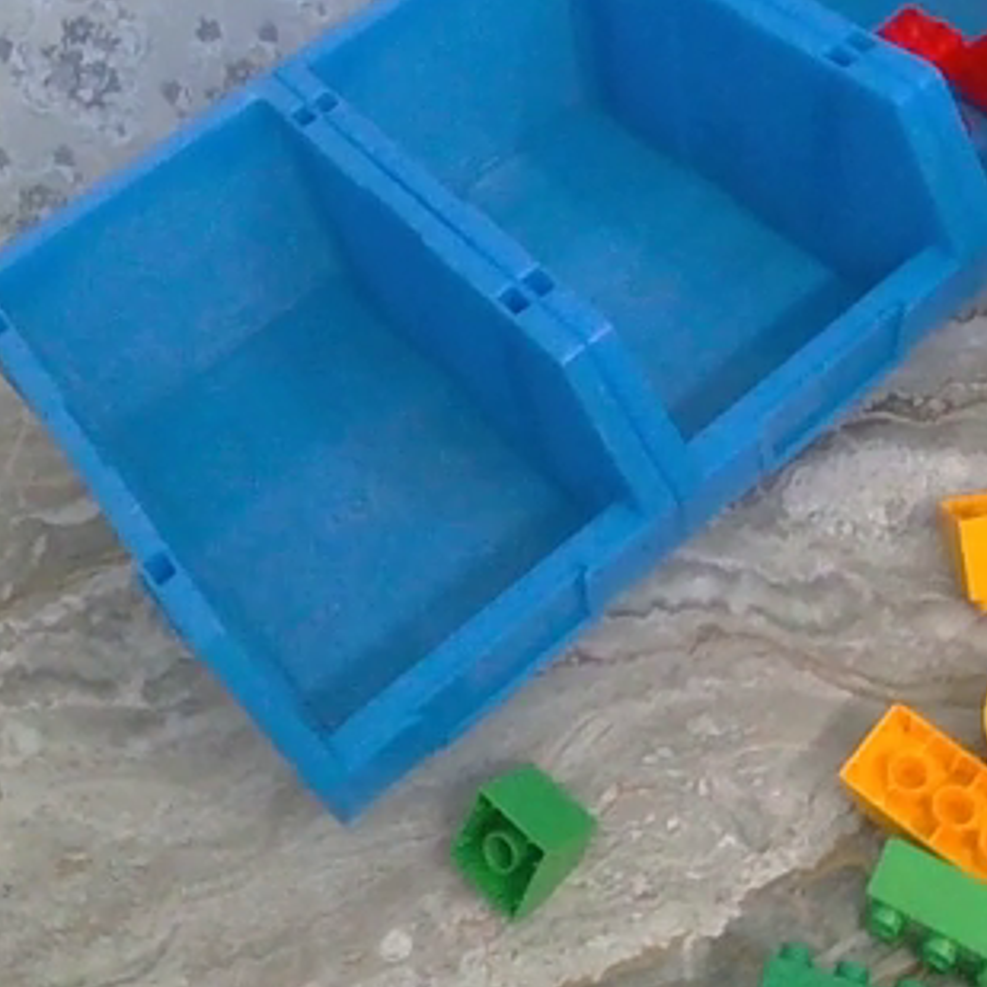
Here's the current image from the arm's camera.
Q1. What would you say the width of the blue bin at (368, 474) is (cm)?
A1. 15.7 centimetres

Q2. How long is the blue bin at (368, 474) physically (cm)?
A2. 24.7 centimetres

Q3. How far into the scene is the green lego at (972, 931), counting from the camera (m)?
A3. 0.353 metres

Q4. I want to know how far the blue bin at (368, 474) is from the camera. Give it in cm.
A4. 52.0 centimetres

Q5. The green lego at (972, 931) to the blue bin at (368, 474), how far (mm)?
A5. 274 millimetres

